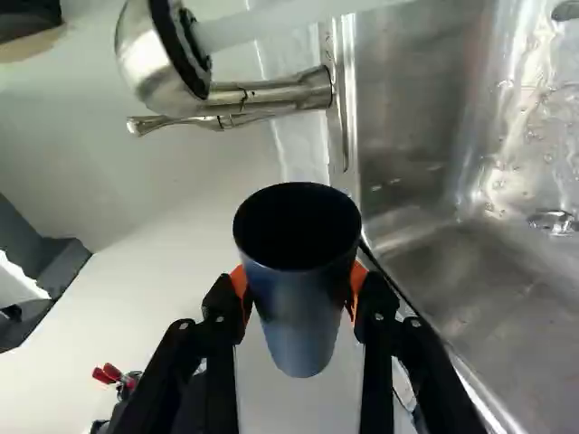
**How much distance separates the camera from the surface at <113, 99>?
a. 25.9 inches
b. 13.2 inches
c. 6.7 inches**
b.

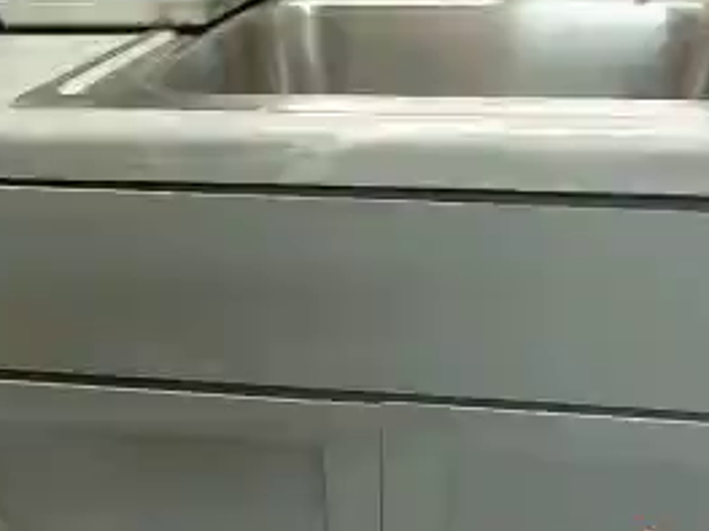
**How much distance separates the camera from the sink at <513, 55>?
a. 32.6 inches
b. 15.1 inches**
a.

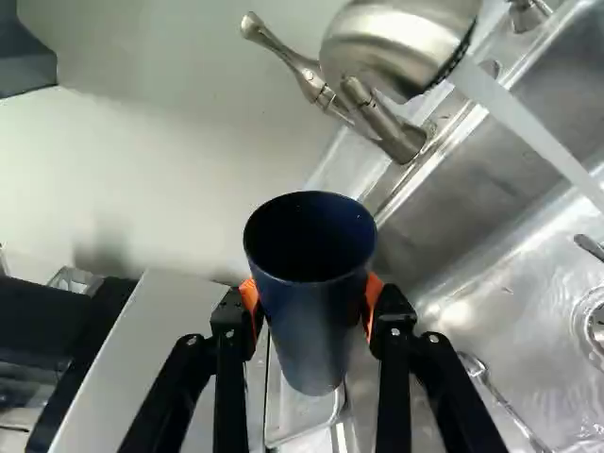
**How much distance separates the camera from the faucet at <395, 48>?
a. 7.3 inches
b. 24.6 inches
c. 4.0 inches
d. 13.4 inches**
c.

